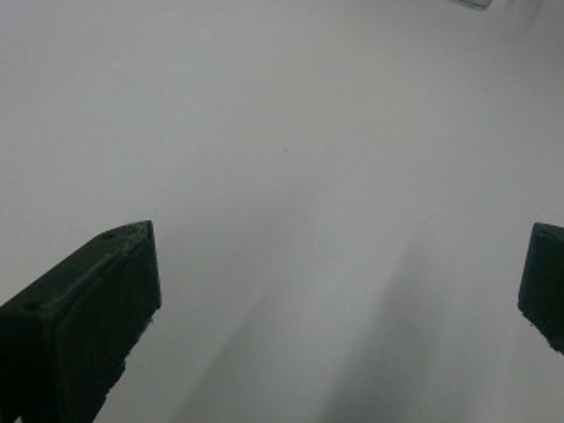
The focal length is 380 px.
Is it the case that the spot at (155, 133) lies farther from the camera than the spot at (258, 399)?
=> yep
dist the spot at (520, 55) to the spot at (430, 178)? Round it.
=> That's roughly 14 cm.
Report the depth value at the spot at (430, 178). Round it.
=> Estimated at 17 cm.
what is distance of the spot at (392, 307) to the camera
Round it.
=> Depth: 14 cm.
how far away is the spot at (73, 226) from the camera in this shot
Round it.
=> Close to 15 cm.
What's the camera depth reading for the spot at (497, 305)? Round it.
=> Depth: 14 cm.
